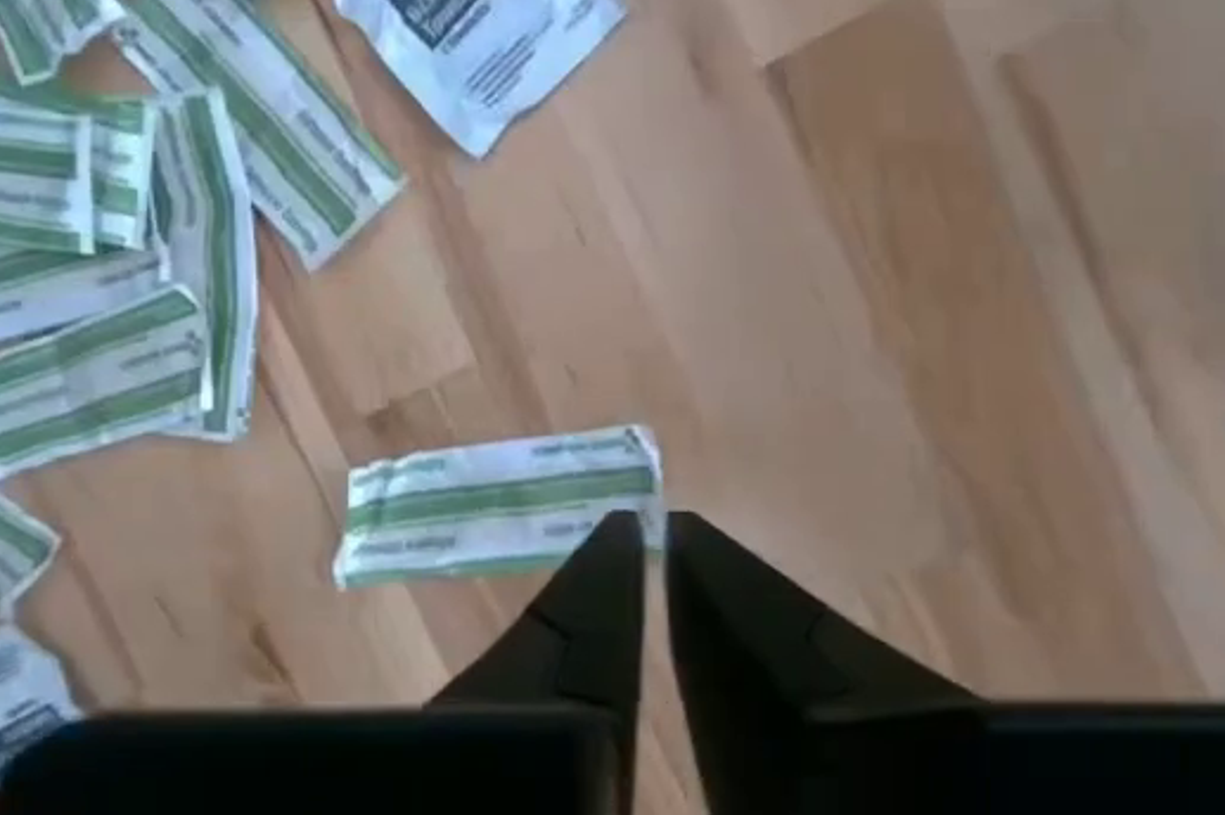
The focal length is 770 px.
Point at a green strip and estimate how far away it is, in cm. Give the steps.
Location: (508, 498)
Opposite edges: (348, 516), (656, 480)
Span in pixels = √((656 − 348)² + (516 − 480)²) = 310 px
Actual span ≈ 8.1 cm
Distance from the camera = focal length × actual span ÷ span in pixels = 770 × 8.1 ÷ 310 = 20.1 cm
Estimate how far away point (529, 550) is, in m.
0.192
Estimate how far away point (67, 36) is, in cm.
19.4
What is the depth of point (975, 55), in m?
0.161
